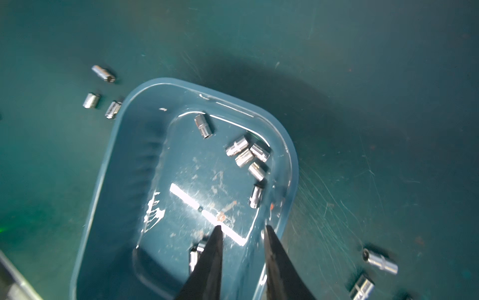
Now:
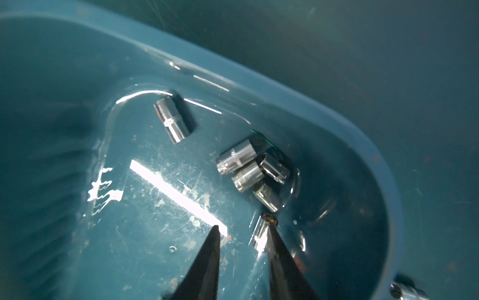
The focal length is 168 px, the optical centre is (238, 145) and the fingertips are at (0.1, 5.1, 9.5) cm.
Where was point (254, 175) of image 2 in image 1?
[247, 156]
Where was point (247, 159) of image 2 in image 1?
[243, 147]
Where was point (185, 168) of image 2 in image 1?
[209, 154]
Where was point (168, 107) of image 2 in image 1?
[201, 119]
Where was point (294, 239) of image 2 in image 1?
[272, 198]
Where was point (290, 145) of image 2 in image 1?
[268, 138]
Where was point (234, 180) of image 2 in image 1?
[236, 161]
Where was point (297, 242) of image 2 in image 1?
[274, 199]
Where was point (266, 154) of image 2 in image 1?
[254, 144]
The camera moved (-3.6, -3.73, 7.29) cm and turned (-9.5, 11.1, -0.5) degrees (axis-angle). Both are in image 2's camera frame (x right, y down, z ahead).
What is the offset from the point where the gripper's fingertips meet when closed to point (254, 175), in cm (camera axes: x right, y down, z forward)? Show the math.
Same point in image 1: (247, 156)
Lens distortion: small
Without the rotation = (247, 156) rotated by (9.5, -11.1, 0.5) degrees = (214, 128)
Shift in y = 128 − 175 = -47 px
Pixels from centre = 128 − 145 = -17 px
Depth = (focal length × move down − pixels from centre × move ahead) ÷ shift = (168 × (-3.73) − (-17) × 7.29) ÷ (-47) = (-626.64 − (-123.93)) ÷ (-47) = -502.71 ÷ (-47) = 10.7 cm
Right of the camera = (x − centre x) × depth ÷ focal length = (254 − 238) × 10.7 ÷ 168 = 1.0 cm
Down from the camera = (y − centre y) × depth ÷ focal length = (175 − 145) × 10.7 ÷ 168 = 1.9 cm
Offset = (right, down, depth) − fingertips = (1.0, 1.9, 10.7) − (0.1, 5.1, 9.5) = (0.9, -3.2, 1.2) cm
Between the fingers? no
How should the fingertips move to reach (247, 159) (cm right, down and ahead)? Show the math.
Same point in image 1: (243, 147)
Lens distortion: small
Without the rotation = (243, 147) rotated by (9.5, -11.1, 0.5) degrees = (210, 119)
Shift in y = 119 − 159 = -40 px
Pixels from centre = 119 − 145 = -26 px
Depth = (focal length × move down − pixels from centre × move ahead) ÷ shift = (168 × (-3.73) − (-26) × 7.29) ÷ (-40) = (-626.64 − (-189.54)) ÷ (-40) = -437.1 ÷ (-40) = 10.9 cm
Right of the camera = (x − centre x) × depth ÷ focal length = (247 − 238) × 10.9 ÷ 168 = 0.6 cm
Down from the camera = (y − centre y) × depth ÷ focal length = (159 − 145) × 10.9 ÷ 168 = 0.9 cm
Offset = (right, down, depth) − fingertips = (0.6, 0.9, 10.9) − (0.1, 5.1, 9.5) = (0.5, -4.2, 1.4) cm
Between the fingers? no
